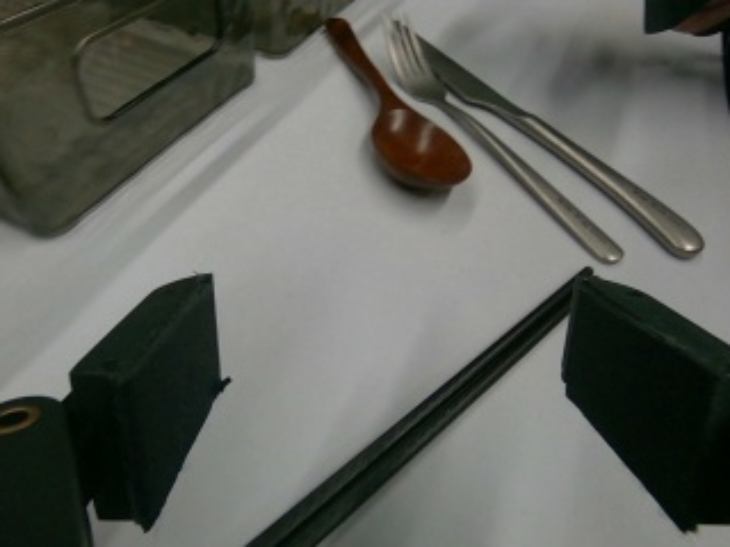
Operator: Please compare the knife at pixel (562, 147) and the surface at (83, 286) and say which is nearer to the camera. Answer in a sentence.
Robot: In the comparison between the knife at pixel (562, 147) and the surface at (83, 286), the closer to the camera is the surface at (83, 286).
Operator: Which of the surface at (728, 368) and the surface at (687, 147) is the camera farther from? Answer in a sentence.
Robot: Of the surface at (728, 368) and the surface at (687, 147), the one sitting further away is the surface at (687, 147).
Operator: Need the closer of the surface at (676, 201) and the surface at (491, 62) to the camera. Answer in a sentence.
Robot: In the comparison between the surface at (676, 201) and the surface at (491, 62), the closer to the camera is the surface at (676, 201).
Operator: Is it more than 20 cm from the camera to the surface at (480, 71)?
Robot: Yes
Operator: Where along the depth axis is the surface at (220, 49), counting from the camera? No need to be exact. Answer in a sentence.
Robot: The surface at (220, 49) lies at roughly 23 cm from the camera.
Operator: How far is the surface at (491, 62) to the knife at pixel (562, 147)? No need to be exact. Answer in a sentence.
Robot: The surface at (491, 62) and the knife at pixel (562, 147) sit about 10 cm from each other.
